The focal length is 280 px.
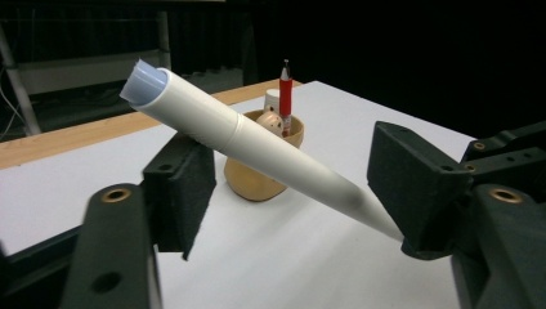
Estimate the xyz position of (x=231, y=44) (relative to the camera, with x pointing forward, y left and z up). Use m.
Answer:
(2.767, 0.403, 1.092)

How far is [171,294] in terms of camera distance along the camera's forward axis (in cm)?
21.0

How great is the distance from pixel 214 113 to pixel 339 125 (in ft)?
1.462

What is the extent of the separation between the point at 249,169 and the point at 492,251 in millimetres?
242

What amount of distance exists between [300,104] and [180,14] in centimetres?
209.4

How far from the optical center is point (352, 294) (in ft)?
0.748

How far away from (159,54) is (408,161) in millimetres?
1937

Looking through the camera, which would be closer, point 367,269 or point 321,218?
point 367,269

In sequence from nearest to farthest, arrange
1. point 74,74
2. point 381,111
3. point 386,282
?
point 386,282 → point 381,111 → point 74,74

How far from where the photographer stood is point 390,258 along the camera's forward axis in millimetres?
265

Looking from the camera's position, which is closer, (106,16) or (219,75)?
(106,16)

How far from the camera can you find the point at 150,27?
6.667 ft

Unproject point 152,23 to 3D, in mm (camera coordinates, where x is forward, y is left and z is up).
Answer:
(2036, 875, 959)

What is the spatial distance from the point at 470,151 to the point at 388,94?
3.311 ft

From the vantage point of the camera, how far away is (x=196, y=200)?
0.089 m

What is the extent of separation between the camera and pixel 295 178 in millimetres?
106

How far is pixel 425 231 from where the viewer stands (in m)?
0.084

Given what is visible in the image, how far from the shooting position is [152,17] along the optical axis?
1992mm

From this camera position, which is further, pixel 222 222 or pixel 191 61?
pixel 191 61

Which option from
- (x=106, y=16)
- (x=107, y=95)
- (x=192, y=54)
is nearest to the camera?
(x=106, y=16)

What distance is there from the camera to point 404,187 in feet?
0.300

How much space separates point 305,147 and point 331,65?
3.036ft

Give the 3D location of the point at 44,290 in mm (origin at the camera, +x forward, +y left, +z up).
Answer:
(63, 52, -31)
